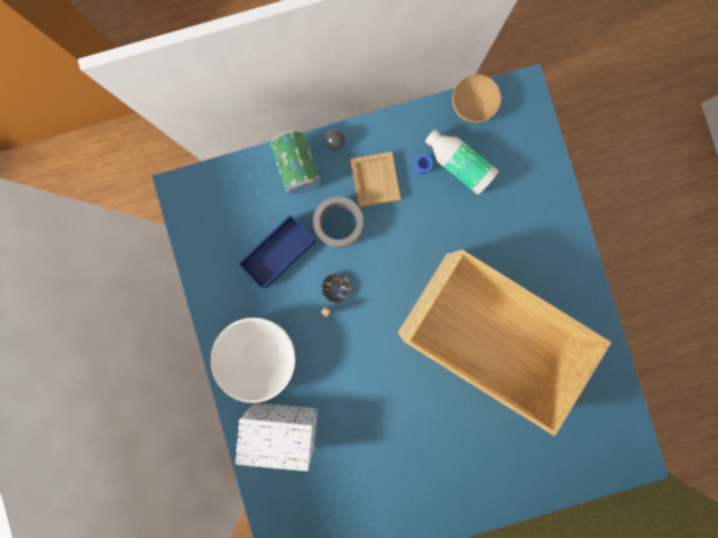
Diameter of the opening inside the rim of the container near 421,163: 2.6 cm
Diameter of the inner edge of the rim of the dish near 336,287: 6.0 cm
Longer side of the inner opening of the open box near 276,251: 14.4 cm
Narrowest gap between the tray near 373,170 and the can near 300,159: 7.1 cm
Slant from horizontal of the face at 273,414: 90°
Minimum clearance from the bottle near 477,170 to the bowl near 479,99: 4.2 cm
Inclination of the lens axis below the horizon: 88°
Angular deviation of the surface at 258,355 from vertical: 90°
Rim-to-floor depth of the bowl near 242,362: 6.7 cm
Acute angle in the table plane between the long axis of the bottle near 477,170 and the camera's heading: 50°
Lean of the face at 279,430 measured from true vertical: 90°
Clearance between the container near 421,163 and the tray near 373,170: 4.3 cm
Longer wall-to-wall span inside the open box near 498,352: 30.4 cm
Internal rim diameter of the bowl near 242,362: 15.6 cm
